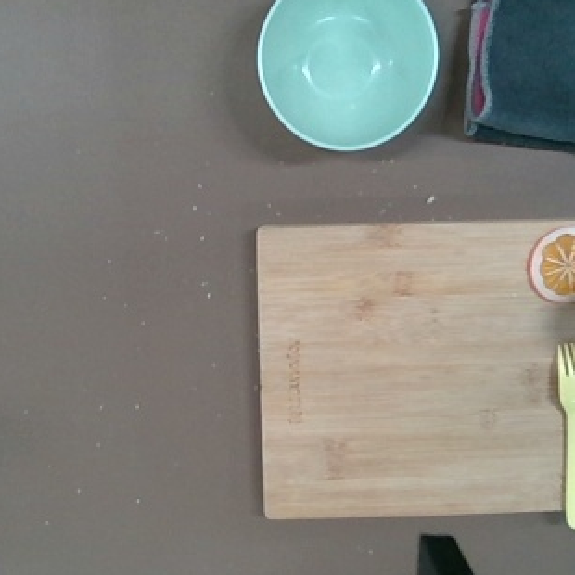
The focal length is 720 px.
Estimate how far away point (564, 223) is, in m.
0.534
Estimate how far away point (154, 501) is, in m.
0.594
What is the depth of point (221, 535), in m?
0.600
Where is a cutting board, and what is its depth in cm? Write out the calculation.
Position in the image: (410, 342)
Opposite edges: (473, 223), (480, 513)
Size in the image = sqrt((480 - 473)^2 + (513 - 223)^2) = 290 px
Real size ≈ 23.5 cm
Depth = focal length * real size / size in the image = 720 * 23.5 / 290 = 58.3 cm
